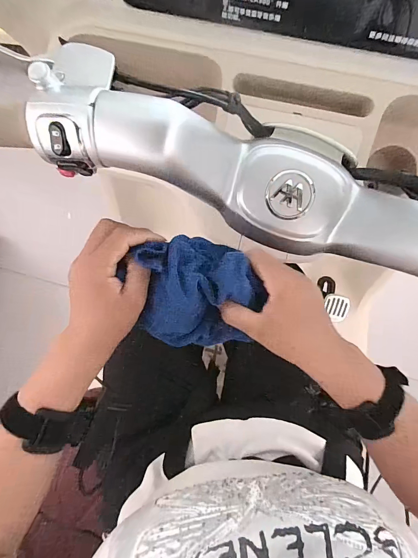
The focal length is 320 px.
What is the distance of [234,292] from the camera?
29.8 cm

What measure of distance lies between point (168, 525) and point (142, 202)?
0.820 meters

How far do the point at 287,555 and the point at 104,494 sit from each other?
24.2cm

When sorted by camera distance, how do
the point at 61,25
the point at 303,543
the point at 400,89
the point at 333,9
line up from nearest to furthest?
the point at 303,543 → the point at 400,89 → the point at 61,25 → the point at 333,9

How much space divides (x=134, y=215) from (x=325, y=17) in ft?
2.077

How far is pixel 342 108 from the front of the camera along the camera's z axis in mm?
405

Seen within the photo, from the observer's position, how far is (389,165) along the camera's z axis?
49.5 centimetres

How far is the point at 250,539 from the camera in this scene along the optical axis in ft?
0.685

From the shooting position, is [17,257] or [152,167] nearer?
[152,167]

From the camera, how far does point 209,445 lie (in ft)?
1.251

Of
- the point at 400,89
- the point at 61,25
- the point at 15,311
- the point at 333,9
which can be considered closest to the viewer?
the point at 400,89

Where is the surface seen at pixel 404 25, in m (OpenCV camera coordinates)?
(0.286, -0.369, 0.467)

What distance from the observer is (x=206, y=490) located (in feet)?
0.881

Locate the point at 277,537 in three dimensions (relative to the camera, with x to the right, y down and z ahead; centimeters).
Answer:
(4.5, 16.8, 20.8)

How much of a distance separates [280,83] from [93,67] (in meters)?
0.247

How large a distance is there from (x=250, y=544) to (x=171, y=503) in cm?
7.9

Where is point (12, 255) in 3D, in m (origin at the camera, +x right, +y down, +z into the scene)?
(-0.928, -0.112, 1.513)

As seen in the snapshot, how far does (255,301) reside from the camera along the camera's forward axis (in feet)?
0.995

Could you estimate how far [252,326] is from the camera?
0.301m

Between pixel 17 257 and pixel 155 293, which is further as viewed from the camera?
pixel 17 257

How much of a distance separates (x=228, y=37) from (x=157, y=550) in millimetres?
559

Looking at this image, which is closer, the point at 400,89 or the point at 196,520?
the point at 196,520

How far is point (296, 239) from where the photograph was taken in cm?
35.1
